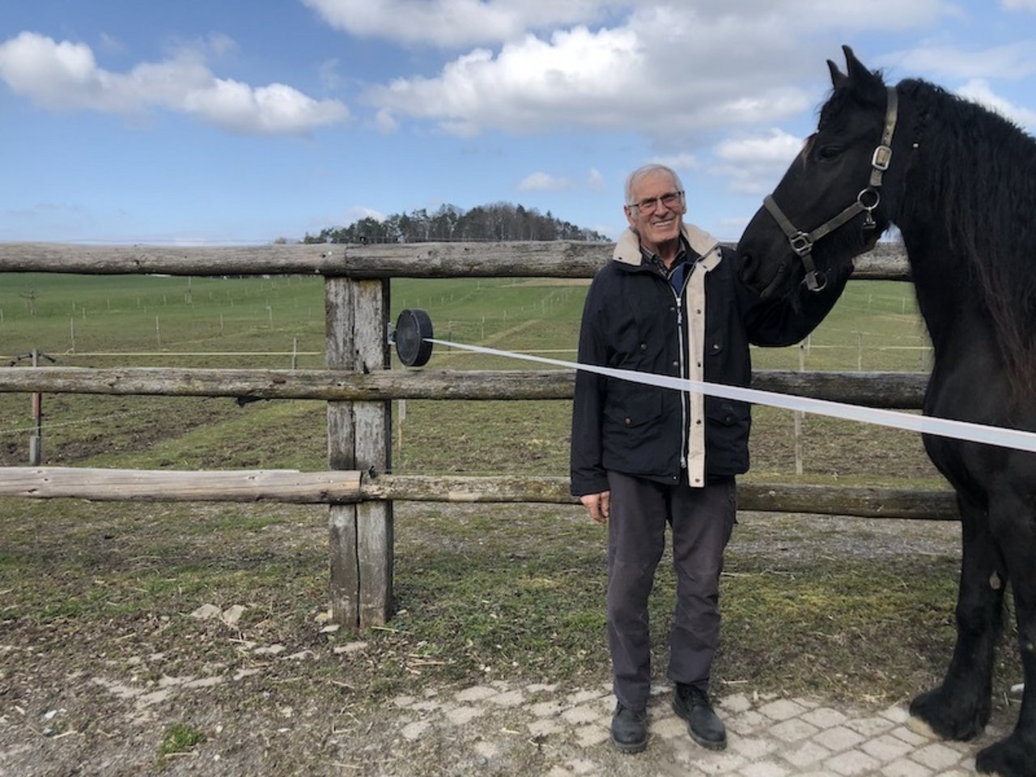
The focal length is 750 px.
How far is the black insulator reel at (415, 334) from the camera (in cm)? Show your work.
Opposite edges: (412, 308), (412, 367)
Physical span ~ 26.3 cm
Span in pixels = 367 - 308 = 59 px
Depth = focal length * physical span / span in pixels = 750 * 26.3 / 59 = 334.3 cm
